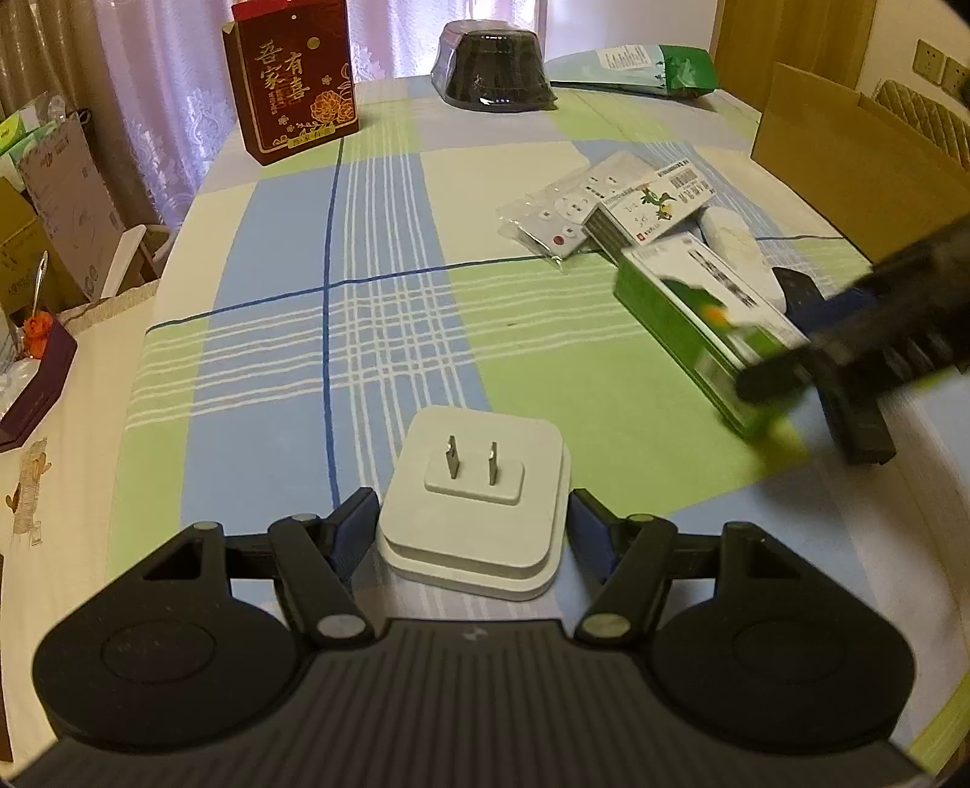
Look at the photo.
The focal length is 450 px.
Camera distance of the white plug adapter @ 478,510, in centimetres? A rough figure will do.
From the lens, the white plug adapter @ 478,510 is about 13 cm away.
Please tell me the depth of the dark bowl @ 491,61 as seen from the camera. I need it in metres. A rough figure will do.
In camera coordinates, the dark bowl @ 491,61 has a depth of 0.39 m.
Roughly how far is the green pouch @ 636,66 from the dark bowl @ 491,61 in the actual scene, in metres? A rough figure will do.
A straight line from the green pouch @ 636,66 to the dark bowl @ 491,61 would be 0.25 m long.
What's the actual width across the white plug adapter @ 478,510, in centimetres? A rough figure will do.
The white plug adapter @ 478,510 measures 6 cm across.
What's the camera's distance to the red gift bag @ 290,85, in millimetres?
The estimated depth of the red gift bag @ 290,85 from the camera is 311 mm.
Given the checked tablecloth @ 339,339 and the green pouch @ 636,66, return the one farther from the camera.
Of the checked tablecloth @ 339,339 and the green pouch @ 636,66, the one farther from the camera is the green pouch.
